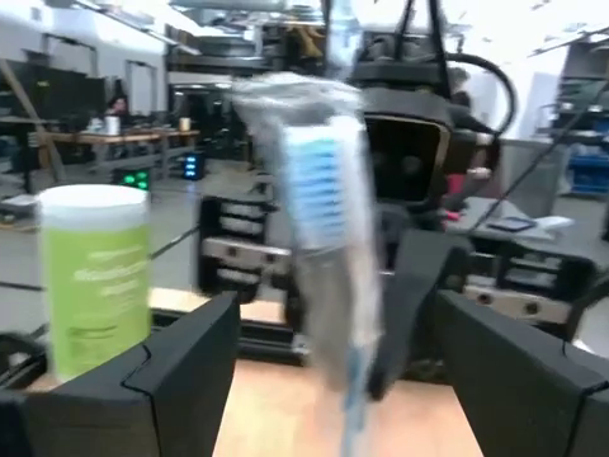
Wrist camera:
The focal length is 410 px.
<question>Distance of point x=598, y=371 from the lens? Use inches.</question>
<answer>Around 2.5 inches</answer>
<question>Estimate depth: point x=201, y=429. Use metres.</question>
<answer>Around 0.077 metres</answer>
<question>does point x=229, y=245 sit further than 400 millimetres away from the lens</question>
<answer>No</answer>
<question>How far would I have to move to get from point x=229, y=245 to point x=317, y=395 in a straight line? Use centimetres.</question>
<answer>Around 32.0 centimetres</answer>
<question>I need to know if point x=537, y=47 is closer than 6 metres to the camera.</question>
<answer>Yes</answer>
